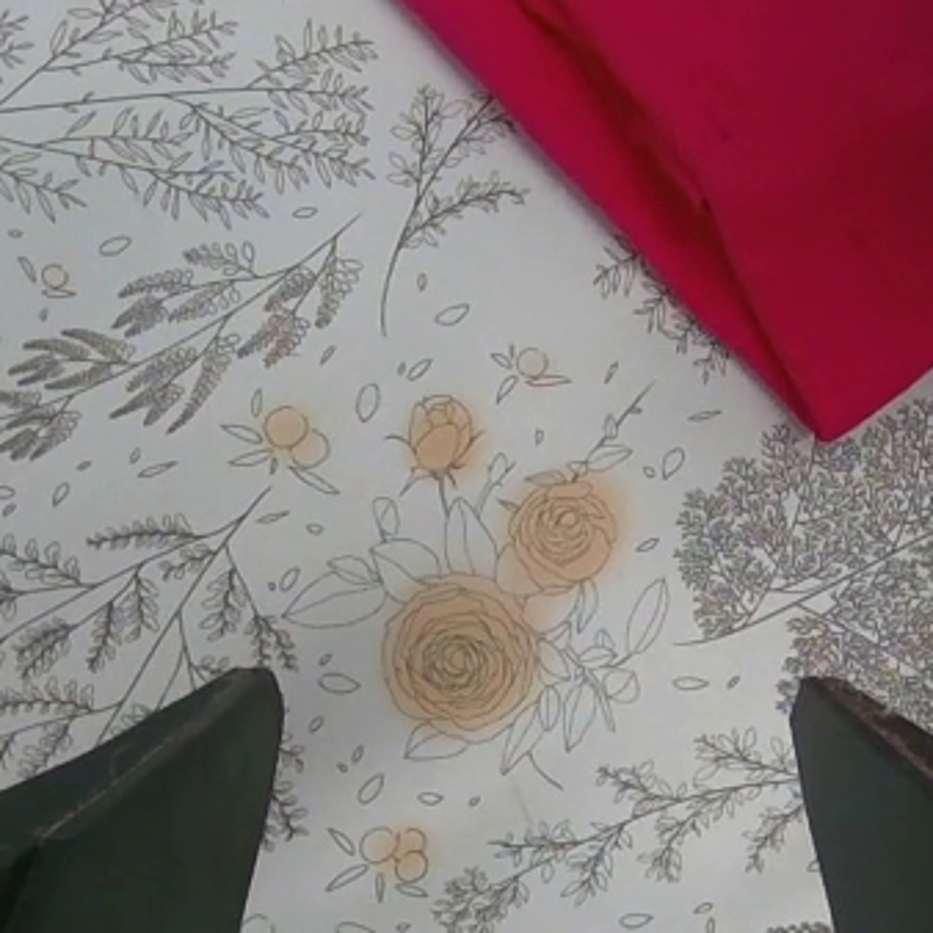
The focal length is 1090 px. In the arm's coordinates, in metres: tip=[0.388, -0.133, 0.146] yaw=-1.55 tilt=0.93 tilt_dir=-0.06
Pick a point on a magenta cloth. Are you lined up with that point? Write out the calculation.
Magenta cloth: pixel (851, 109)
Going straight down, the gripper lands at: (484, 663)
Error right in the picture ≈ 0.087 m
Error up in the picture ≈ 0.136 m
Picture right, in the arm's axes = (cos(yaw), sin(yaw)) = (cos(-1.55), sin(-1.55)) = (0.021, -1.000)
Picture up, in the arm's axes = (-sin(yaw), cos(yaw)) = (1.000, 0.021)
Move = error right × picture right + error up × picture up = 0.087 × (0.021, -1.000) + 0.136 × (1.000, 0.021) = (0.138, -0.084) m
New position = tip + move = (0.388, -0.133) + (0.138, -0.084) = (0.526, -0.217) m
Distance to move = √(0.138² + (-0.084)²) = 0.162 m
Lined up (within 0.02 m)? 0.162 ≥ 0.02, so no
